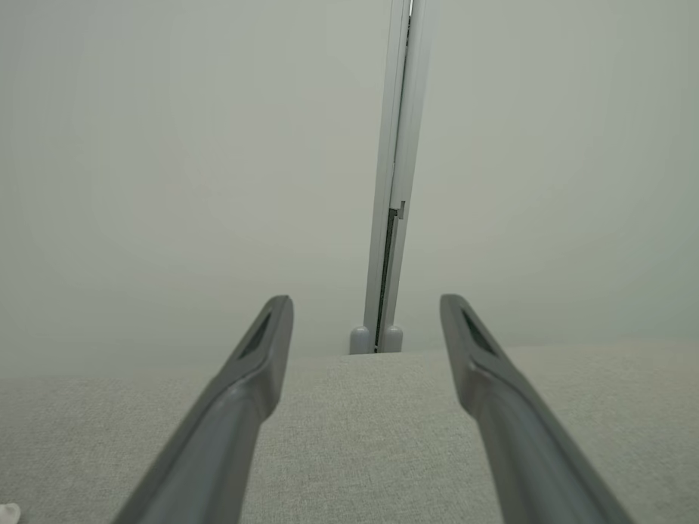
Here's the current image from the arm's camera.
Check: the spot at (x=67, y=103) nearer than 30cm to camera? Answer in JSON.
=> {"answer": false}
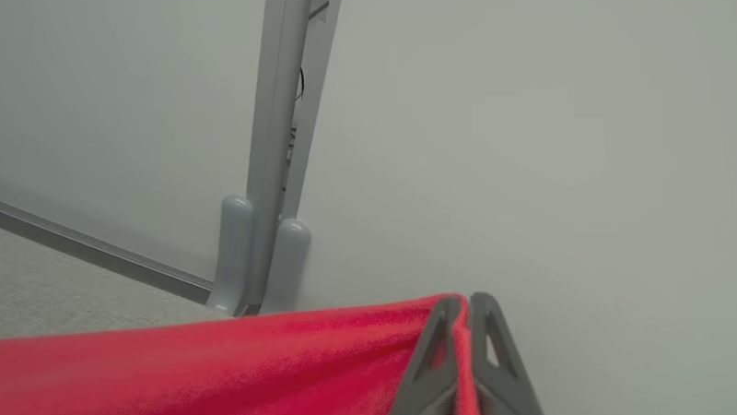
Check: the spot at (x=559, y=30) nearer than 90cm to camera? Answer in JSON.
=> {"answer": true}
